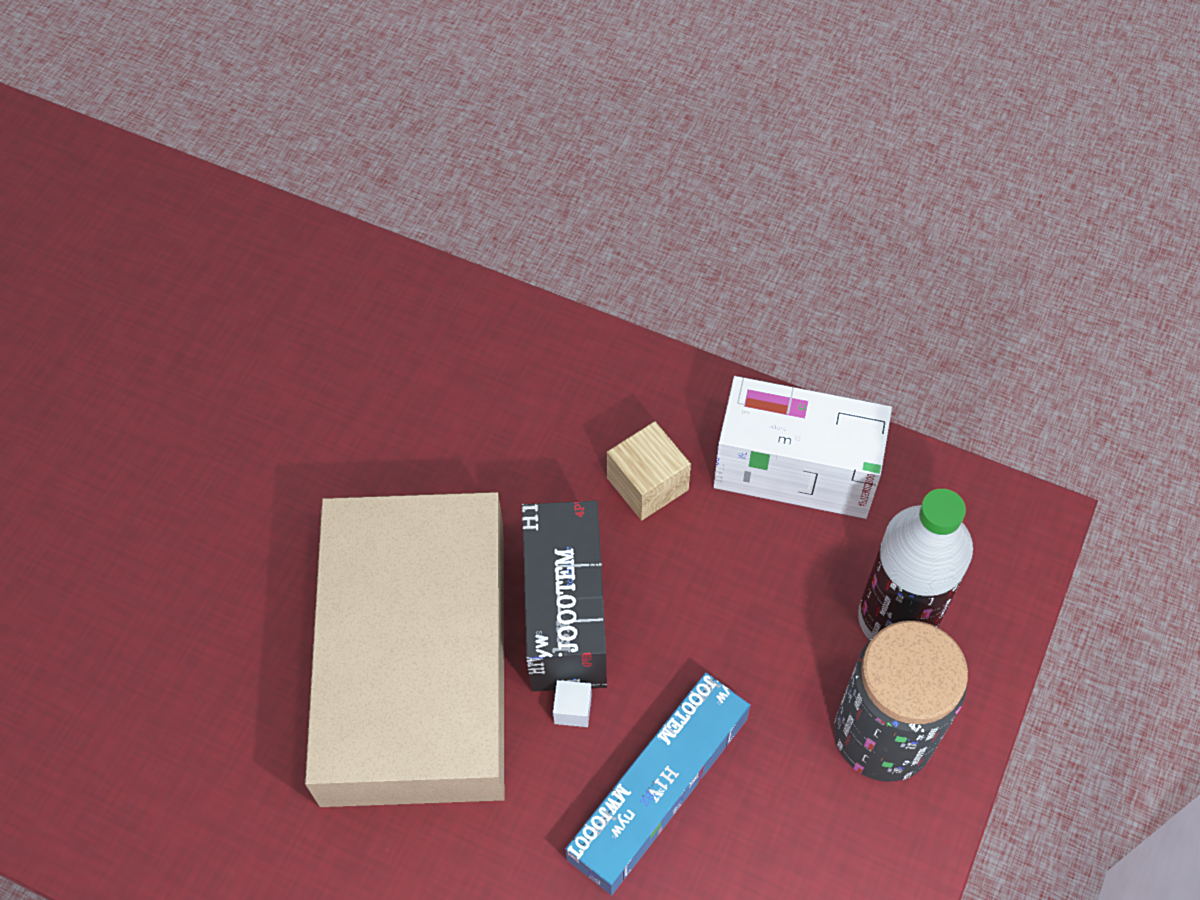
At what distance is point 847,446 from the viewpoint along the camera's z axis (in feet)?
4.005

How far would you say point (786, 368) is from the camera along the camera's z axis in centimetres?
241.1

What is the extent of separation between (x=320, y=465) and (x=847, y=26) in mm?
1782

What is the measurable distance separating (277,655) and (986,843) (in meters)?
1.192

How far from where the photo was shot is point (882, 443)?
48.09 inches

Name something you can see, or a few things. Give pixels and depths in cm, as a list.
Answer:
- box [408,652]: 115.9 cm

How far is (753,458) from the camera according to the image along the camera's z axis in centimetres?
123.3

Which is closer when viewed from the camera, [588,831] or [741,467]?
[588,831]

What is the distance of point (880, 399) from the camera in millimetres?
2382

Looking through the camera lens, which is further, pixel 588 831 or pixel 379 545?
pixel 379 545

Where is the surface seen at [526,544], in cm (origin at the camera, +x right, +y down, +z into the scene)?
(-5.7, 7.4, 118.6)

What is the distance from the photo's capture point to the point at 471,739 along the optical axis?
112.6cm

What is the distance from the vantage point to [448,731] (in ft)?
3.704

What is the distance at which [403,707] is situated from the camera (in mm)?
1138

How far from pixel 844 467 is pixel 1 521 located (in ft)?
2.319

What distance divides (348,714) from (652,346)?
1.434ft

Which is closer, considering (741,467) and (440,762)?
(440,762)

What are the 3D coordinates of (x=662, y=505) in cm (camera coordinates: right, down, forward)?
(5.3, 4.7, 128.3)
